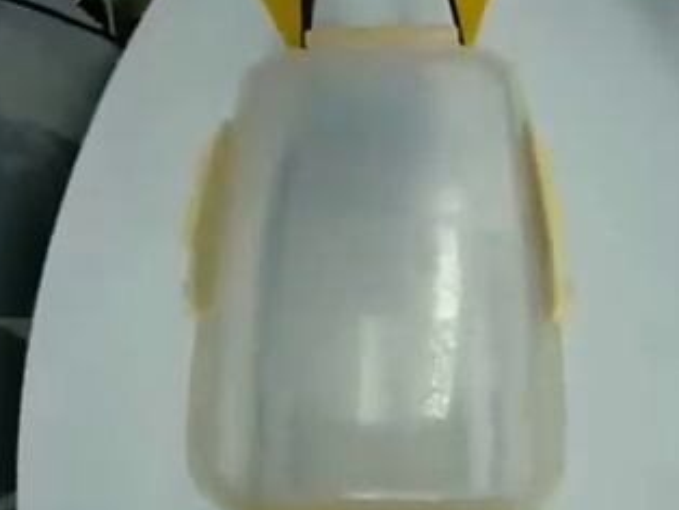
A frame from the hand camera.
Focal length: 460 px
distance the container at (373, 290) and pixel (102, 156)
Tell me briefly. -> Just about 225 mm.
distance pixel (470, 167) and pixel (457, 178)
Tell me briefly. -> Just about 10 mm.
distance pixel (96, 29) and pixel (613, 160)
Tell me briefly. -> Just about 413 mm.
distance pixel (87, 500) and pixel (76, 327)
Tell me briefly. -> Just about 103 mm.
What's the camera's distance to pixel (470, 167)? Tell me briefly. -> I'd say 214 mm.
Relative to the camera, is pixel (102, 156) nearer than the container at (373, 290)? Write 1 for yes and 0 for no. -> 0
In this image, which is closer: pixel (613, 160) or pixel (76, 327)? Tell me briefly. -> Pixel (76, 327), by the look of it.
